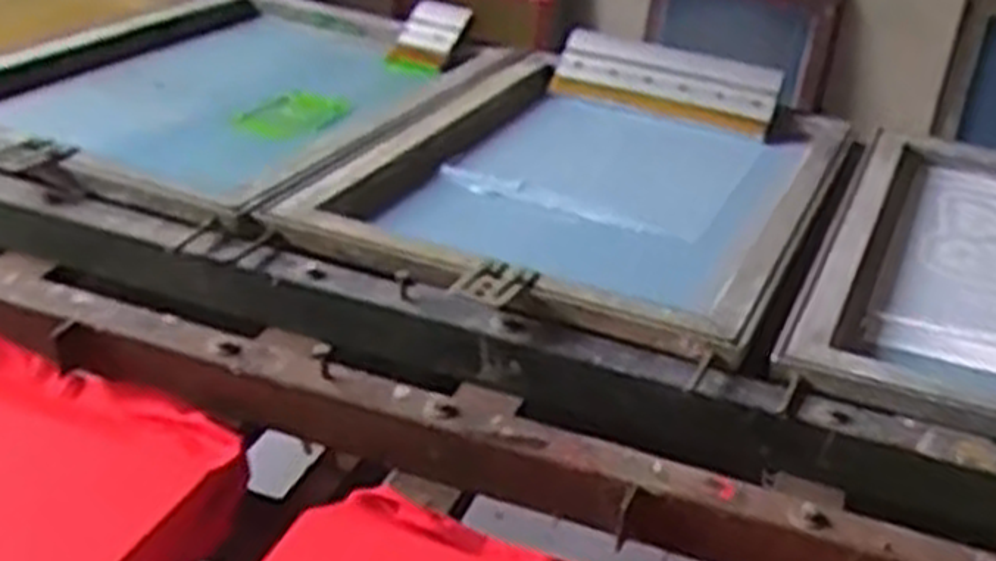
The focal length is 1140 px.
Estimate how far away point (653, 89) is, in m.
1.493
